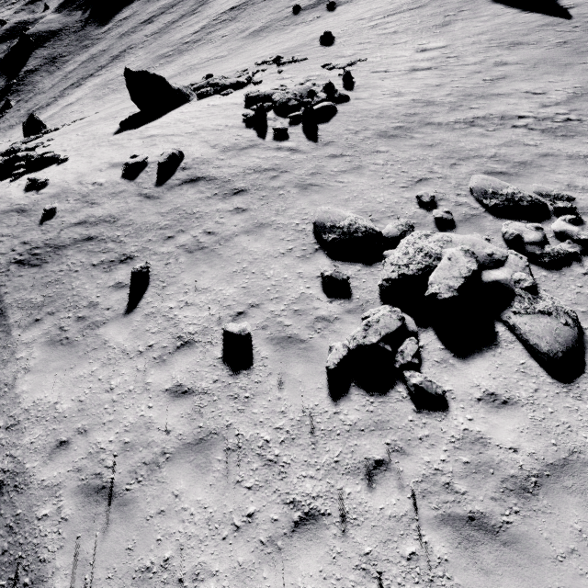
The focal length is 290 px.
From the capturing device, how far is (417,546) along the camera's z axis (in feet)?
13.6

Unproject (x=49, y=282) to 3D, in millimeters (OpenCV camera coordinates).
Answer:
(-7411, -348, 8898)

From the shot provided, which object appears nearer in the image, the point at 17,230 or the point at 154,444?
the point at 154,444

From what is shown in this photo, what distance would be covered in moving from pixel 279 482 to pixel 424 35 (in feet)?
83.5

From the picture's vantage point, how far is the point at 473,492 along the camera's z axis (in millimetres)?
4418

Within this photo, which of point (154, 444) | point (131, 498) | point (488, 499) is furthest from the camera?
point (154, 444)

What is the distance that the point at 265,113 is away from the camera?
43.5ft

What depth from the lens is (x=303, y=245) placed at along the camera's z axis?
8094 mm

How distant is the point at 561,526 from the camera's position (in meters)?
4.09

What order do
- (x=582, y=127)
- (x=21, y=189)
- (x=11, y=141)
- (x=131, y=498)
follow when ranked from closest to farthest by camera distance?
(x=131, y=498)
(x=582, y=127)
(x=21, y=189)
(x=11, y=141)

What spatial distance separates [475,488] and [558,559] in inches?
43.6

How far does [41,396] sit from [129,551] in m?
3.97

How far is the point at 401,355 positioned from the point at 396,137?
9189 millimetres

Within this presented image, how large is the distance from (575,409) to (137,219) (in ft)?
39.9

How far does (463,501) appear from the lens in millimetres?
4375

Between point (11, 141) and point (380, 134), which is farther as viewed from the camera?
point (11, 141)

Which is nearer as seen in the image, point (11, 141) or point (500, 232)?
point (500, 232)

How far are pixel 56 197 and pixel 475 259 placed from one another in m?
15.0

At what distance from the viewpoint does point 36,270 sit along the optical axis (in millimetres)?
9305

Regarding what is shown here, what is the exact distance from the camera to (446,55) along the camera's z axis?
51.5 ft

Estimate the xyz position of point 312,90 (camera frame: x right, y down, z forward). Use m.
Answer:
(0.93, -10.03, 14.48)

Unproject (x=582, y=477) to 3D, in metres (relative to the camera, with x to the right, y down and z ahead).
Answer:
(4.31, 2.73, 4.39)

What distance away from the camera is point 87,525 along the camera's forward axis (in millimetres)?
4820
